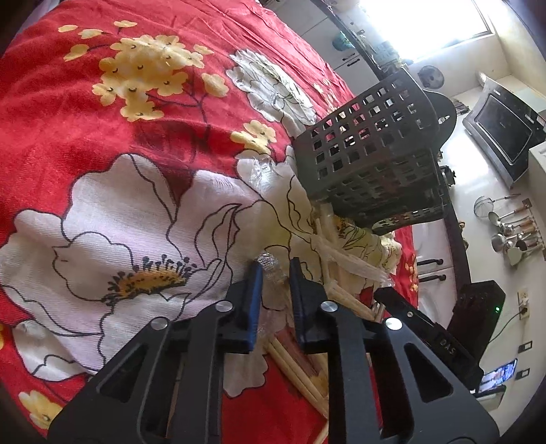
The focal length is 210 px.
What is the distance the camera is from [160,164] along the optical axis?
8.0cm

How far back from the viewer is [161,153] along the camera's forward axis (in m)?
0.09

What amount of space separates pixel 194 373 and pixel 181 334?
0.02 meters

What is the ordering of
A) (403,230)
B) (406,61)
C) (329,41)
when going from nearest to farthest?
(403,230) < (329,41) < (406,61)

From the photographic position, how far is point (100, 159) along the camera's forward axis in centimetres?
6.3

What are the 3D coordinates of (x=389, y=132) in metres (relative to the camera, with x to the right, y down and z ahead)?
(0.078, -0.057, 0.116)

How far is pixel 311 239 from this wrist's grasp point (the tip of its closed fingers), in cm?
3.8

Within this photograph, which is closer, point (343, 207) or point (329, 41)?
point (343, 207)

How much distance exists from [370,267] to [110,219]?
0.710ft

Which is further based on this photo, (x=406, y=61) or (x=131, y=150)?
(x=406, y=61)

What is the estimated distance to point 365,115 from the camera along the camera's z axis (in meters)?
0.13

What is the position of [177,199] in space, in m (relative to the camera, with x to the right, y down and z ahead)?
(-0.041, -0.008, 0.086)

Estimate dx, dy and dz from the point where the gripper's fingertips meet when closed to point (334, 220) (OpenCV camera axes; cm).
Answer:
(5.1, -3.2, 3.7)

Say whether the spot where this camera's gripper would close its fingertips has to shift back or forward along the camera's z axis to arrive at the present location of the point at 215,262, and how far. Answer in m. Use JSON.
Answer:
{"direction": "back", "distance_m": 0.034}

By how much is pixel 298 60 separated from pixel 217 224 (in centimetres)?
30.5

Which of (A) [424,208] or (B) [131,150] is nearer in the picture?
(B) [131,150]

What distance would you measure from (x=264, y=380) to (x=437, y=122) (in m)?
0.18

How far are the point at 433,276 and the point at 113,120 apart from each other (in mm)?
739

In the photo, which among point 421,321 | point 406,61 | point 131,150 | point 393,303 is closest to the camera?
point 131,150

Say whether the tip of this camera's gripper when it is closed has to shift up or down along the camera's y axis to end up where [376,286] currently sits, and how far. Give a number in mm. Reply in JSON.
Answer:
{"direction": "down", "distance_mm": 48}

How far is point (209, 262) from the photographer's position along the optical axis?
0.09 m

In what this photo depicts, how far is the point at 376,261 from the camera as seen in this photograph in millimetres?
228

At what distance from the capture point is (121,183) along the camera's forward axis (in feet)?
0.22

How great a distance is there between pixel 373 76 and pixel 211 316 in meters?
1.96

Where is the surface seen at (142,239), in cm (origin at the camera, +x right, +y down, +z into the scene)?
(-5.0, 0.9, 7.0)

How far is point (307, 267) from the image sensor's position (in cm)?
14.3

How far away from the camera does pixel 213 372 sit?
4.9 cm
